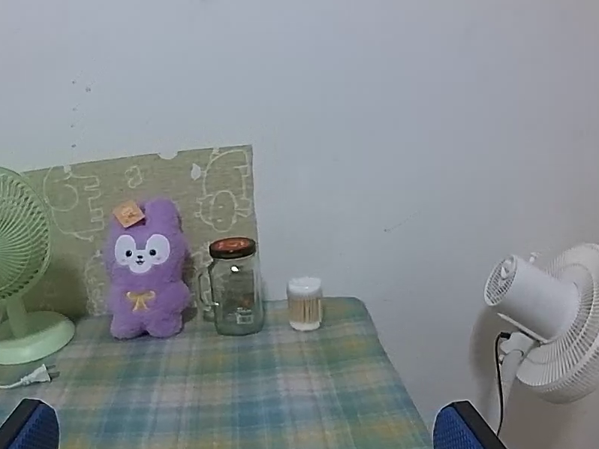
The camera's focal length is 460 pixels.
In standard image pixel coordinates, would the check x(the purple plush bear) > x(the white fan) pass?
no
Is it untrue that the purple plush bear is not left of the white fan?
yes
